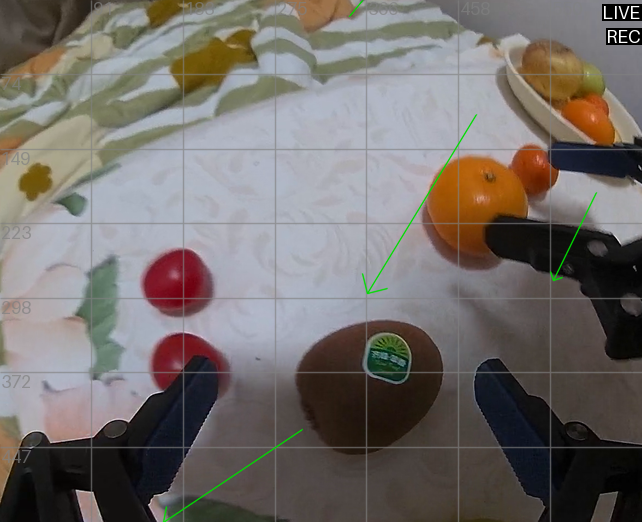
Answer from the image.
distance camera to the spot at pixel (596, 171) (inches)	5.7
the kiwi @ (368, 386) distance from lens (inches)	4.4
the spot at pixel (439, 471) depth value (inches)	5.2
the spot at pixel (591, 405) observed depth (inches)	5.7
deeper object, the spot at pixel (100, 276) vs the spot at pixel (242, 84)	spot at pixel (242, 84)
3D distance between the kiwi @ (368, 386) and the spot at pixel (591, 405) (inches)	6.3
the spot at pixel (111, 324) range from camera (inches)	6.2
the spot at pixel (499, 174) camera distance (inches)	6.1
